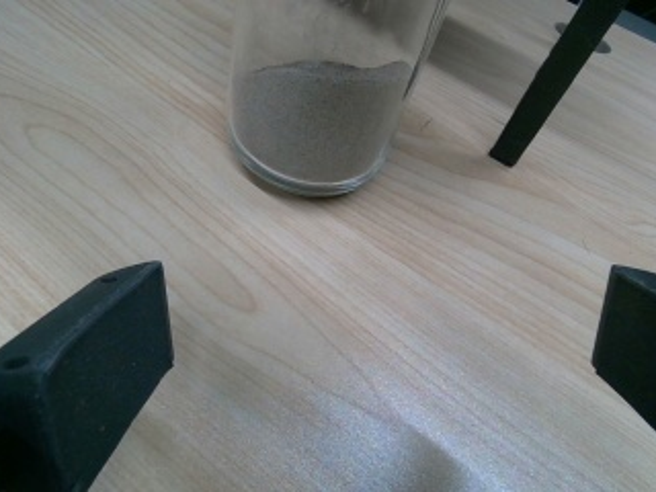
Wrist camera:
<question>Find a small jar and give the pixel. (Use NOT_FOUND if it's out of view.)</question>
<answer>(322, 113)</answer>
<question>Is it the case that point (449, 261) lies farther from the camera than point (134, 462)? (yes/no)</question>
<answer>yes</answer>
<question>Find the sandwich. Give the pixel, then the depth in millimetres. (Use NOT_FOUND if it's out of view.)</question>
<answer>NOT_FOUND</answer>
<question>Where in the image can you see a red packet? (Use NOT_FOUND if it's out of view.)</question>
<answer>NOT_FOUND</answer>
